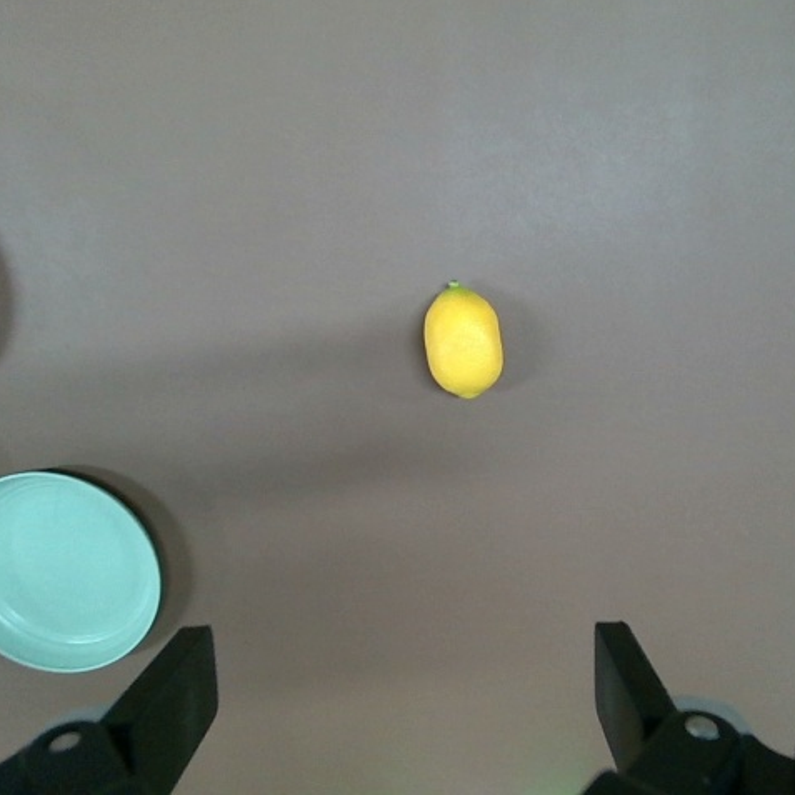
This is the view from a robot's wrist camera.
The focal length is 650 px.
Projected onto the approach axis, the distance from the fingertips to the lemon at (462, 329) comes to 33.7 centimeters.
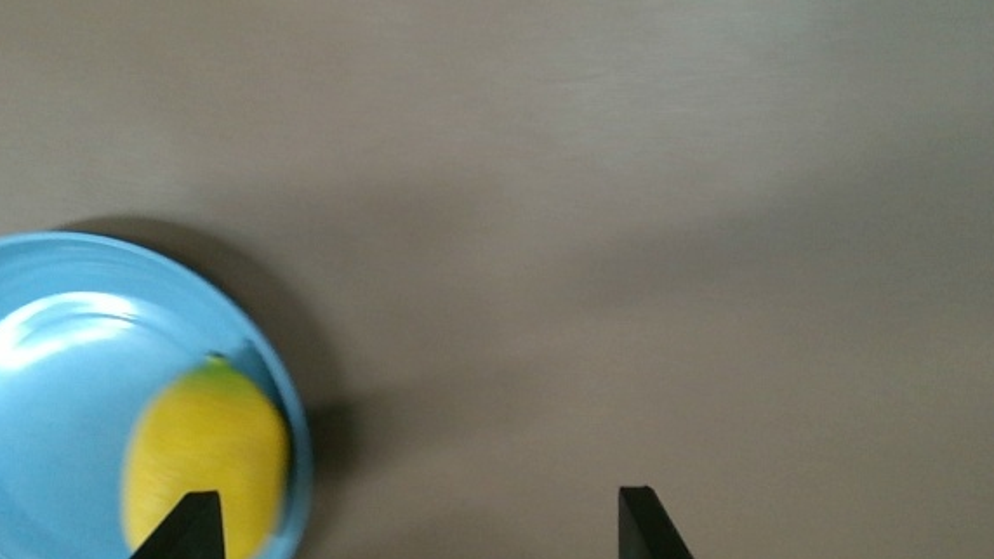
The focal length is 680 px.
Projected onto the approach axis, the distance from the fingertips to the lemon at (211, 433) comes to 9.3 centimeters.
